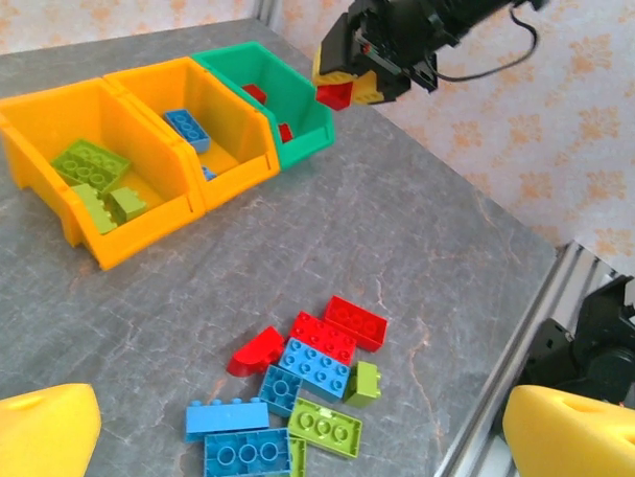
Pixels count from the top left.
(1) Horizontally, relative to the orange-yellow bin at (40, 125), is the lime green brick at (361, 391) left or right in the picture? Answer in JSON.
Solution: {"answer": "right"}
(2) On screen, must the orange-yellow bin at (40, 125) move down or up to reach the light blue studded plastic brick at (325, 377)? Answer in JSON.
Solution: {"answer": "down"}
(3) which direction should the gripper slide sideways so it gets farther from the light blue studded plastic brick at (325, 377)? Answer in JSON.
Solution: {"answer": "left"}
